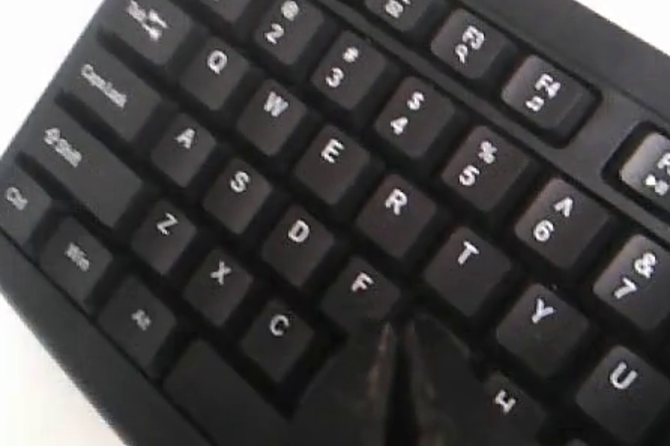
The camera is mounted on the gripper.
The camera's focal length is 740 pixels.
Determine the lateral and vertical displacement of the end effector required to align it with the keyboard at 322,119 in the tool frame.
1.6 centimeters to the left and 3.3 centimeters up
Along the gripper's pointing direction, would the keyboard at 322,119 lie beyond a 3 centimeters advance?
yes
